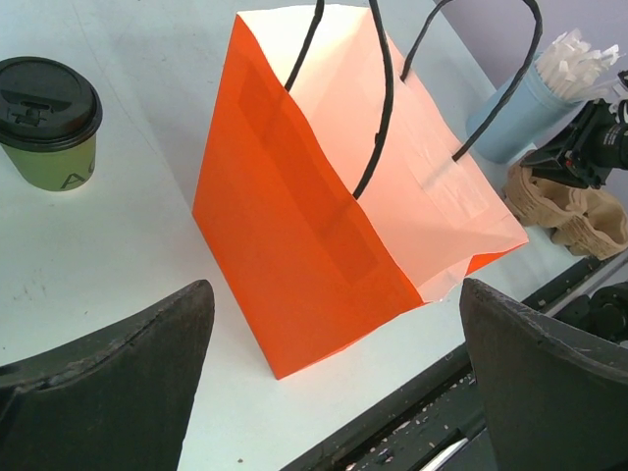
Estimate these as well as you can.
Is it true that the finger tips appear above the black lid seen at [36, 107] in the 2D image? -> No.
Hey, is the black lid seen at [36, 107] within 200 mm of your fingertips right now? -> no
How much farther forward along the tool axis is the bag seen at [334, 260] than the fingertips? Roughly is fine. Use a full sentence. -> Looking down the gripper's axis, the fingertips are behind the bag by 79 mm.
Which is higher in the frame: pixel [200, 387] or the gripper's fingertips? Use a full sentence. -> The gripper's fingertips are higher in the frame.
